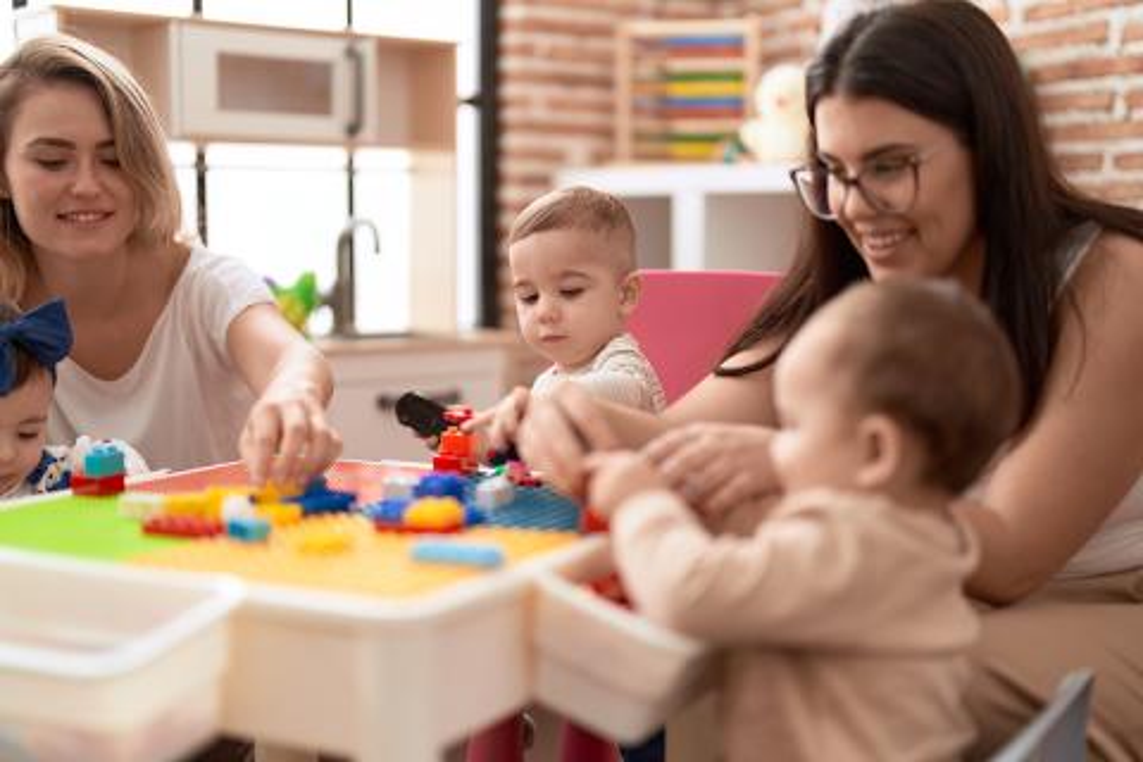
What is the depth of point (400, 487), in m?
1.40
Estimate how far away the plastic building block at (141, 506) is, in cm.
131.8
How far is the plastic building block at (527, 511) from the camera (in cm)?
136.1
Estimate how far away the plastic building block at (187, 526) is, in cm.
125.5
